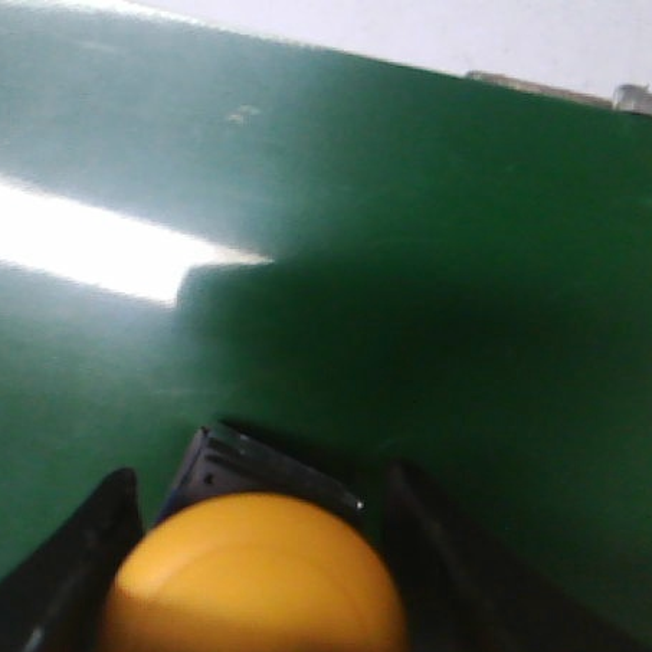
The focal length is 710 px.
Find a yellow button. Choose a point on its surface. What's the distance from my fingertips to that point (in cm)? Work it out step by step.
Where the fingertips would meet: at (277, 523), depth ≈ 11.7 cm
Yellow button: at (252, 590), depth ≈ 7.8 cm
Forward = object depth - fingertip depth = 7.8 - 11.7 = -3.9 cm
Right of the fingertips ≈ -0.4 cm
Down from the fingertips ≈ -0.3 cm
Total distance = √(forward² + right² + down²) = √((-3.9)² + (-0.4)² + (-0.3)²) = 3.9 cm
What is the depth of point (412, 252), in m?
0.16
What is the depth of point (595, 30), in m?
0.23
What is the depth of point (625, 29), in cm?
22.6
